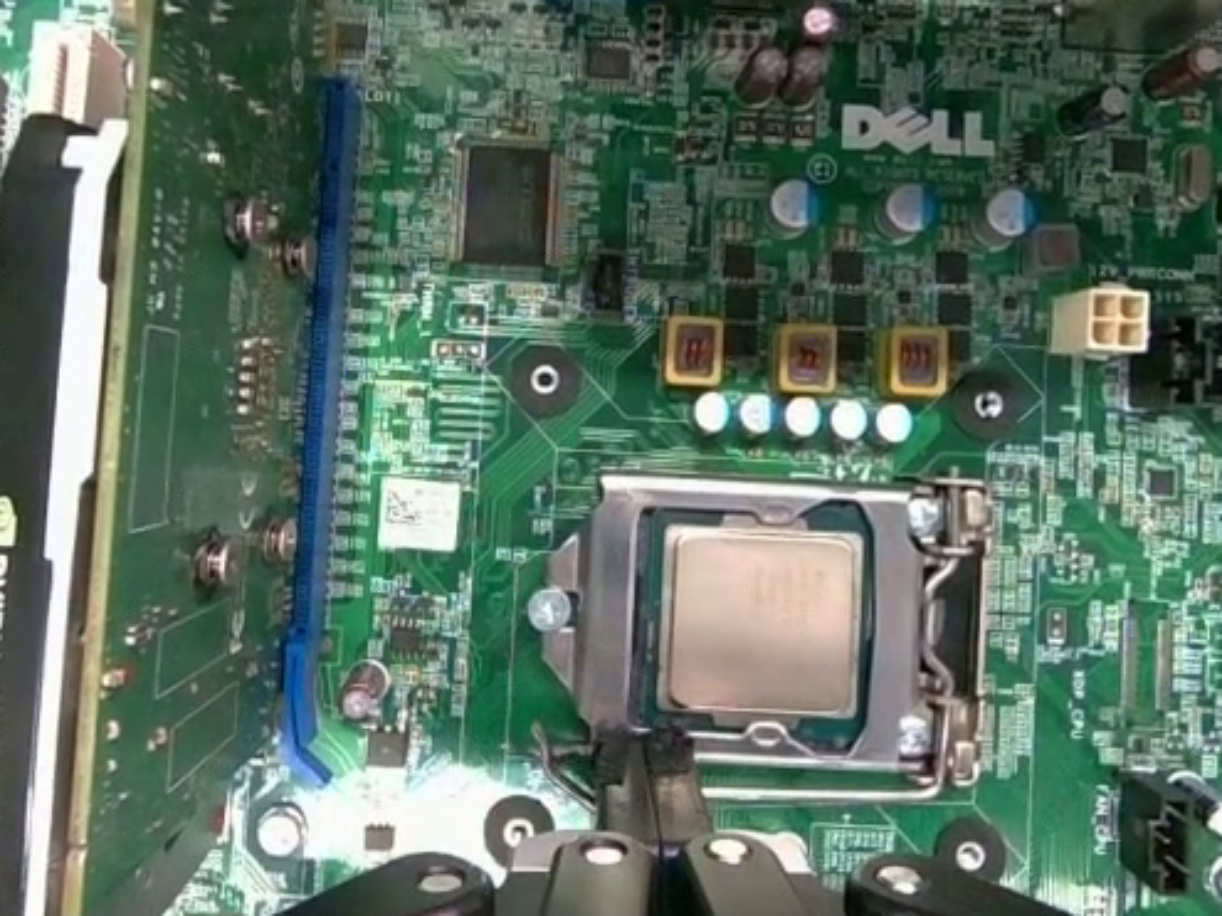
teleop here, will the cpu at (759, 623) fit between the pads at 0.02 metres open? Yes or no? no
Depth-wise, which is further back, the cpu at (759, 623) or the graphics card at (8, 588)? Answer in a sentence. The cpu, it's more distant.
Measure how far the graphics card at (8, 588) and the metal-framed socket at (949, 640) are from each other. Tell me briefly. Somewhere around 0.137 metres.
